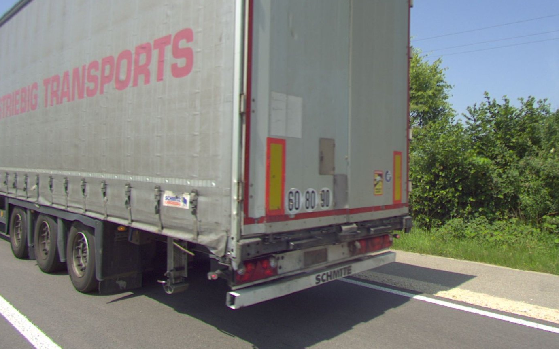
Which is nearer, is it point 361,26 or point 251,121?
point 361,26

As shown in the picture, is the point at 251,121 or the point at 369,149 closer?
the point at 369,149

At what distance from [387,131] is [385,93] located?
0.19 m

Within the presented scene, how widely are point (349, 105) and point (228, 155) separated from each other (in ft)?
3.04

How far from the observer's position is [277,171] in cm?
240

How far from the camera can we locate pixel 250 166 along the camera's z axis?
2.57m

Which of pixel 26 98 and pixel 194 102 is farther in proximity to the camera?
pixel 26 98

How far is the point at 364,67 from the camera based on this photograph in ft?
6.77

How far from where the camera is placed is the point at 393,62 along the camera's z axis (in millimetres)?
1941

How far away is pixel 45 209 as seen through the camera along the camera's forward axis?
7331 millimetres

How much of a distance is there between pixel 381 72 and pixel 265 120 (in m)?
0.80

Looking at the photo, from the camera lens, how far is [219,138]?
2765 mm

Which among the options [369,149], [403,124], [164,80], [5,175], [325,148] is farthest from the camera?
[5,175]

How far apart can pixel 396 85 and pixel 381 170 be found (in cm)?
42

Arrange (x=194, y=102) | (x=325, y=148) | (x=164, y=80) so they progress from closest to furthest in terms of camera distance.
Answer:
1. (x=325, y=148)
2. (x=194, y=102)
3. (x=164, y=80)

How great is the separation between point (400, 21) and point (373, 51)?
0.65ft

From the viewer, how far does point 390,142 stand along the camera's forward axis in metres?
1.97

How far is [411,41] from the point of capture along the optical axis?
6.15 feet

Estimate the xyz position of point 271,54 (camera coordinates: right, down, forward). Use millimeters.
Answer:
(-49, -721, 2471)

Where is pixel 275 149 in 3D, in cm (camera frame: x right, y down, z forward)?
(-2, -15, 248)

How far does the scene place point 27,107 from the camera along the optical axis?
20.2 feet

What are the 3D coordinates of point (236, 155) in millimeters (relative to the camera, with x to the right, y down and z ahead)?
(-293, -129, 2826)

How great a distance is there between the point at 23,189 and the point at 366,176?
591 centimetres
